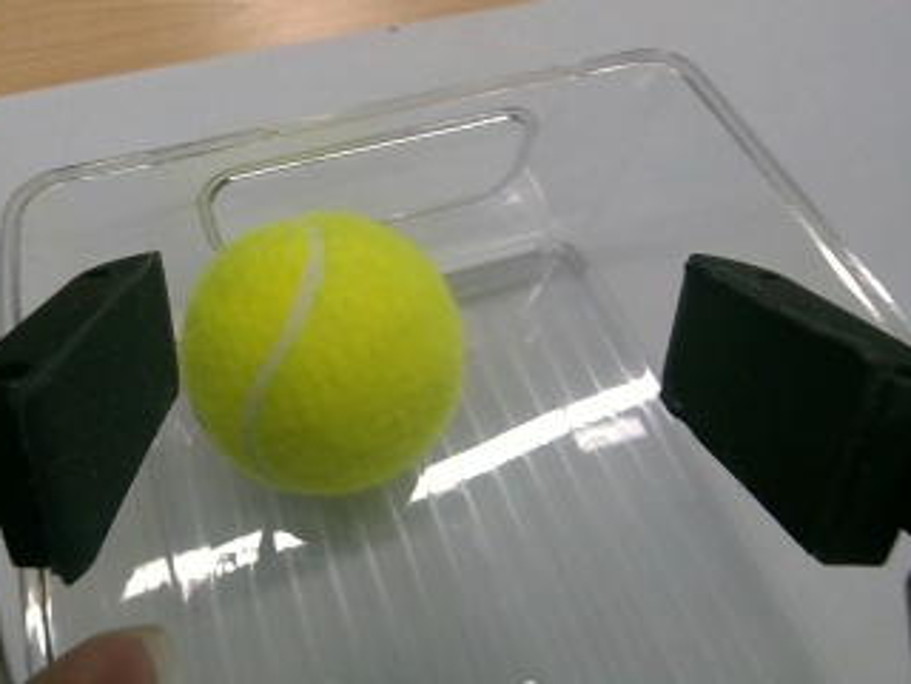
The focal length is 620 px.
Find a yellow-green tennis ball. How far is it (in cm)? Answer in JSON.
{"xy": [320, 349], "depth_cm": 12.5}
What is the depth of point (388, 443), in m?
0.136
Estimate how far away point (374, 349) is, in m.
0.128
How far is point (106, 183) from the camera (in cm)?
13.0
